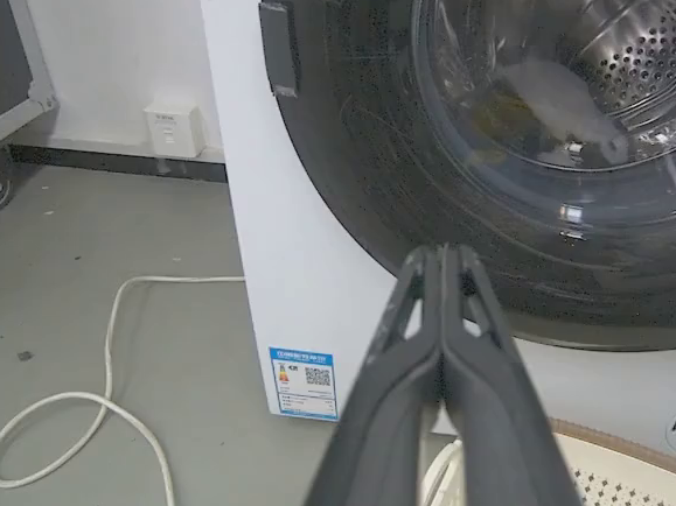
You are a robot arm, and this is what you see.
### Taking 70cm as the threshold, is the spot at pixel <44, 42> beyond it from the camera?
1. Yes
2. No
1. Yes

### Taking 100cm as the threshold, is the spot at pixel <244, 384> beyond it from the camera?
1. No
2. Yes
1. No

### Taking 100cm as the threshold, is the spot at pixel <285, 339> beyond it from the camera?
1. Yes
2. No
2. No

### Taking 60cm as the threshold, is the spot at pixel <248, 22> beyond it from the camera?
1. Yes
2. No
2. No

